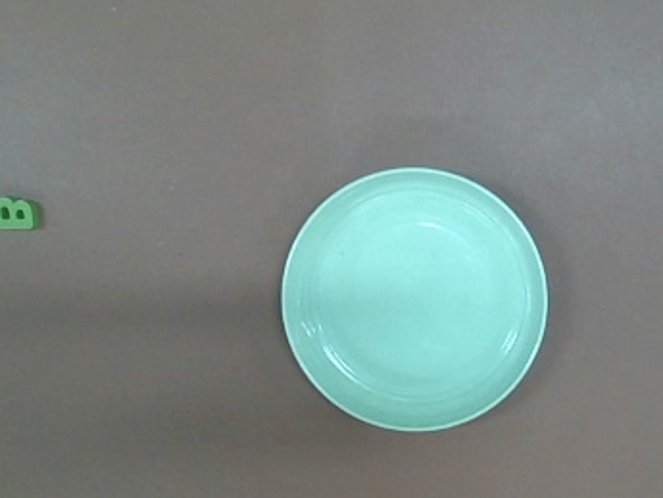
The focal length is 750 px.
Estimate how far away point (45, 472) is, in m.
0.615
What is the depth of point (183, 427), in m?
0.604
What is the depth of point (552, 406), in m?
0.592
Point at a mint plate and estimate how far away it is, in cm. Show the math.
Position in the image: (416, 300)
Edge pixels: (320, 205), (508, 393)
Size in pixels = sqrt((508 - 320)^2 + (393 - 205)^2) = 266 px
Real size: about 19.8 cm
Depth = focal length * real size / size in pixels = 750 * 19.8 / 266 = 55.8 cm
